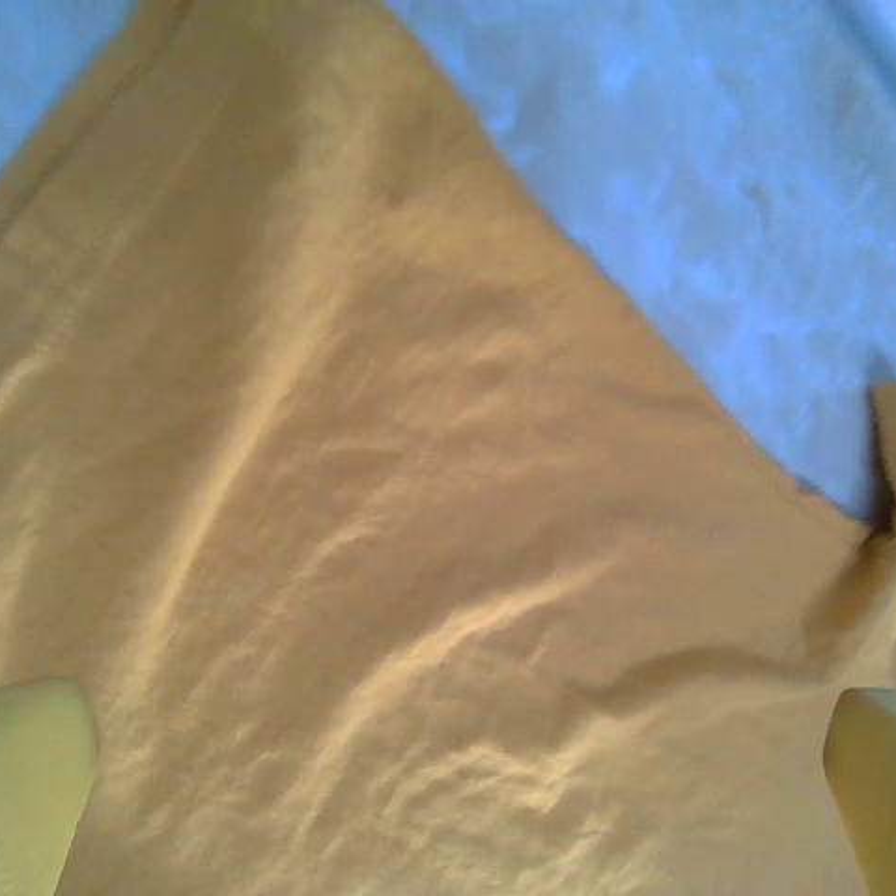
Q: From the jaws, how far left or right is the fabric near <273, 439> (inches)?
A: left 2.1
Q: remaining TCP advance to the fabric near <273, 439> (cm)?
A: 12.0
